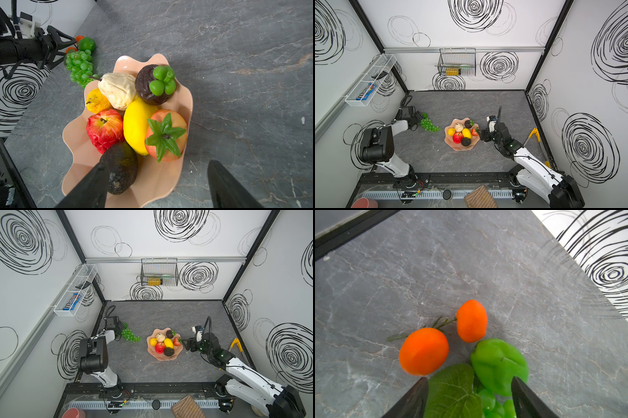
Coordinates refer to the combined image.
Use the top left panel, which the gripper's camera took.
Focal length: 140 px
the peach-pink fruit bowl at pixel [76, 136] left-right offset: left by 6.1 in
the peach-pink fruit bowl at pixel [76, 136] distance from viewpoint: 10.8 in
